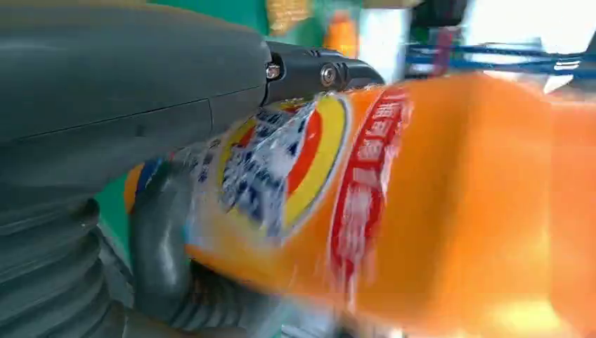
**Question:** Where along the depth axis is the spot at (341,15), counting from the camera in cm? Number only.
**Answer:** 65.1

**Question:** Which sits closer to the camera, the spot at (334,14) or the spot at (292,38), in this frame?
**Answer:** spot at (292,38)

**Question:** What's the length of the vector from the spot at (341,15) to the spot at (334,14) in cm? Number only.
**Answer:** 2.9

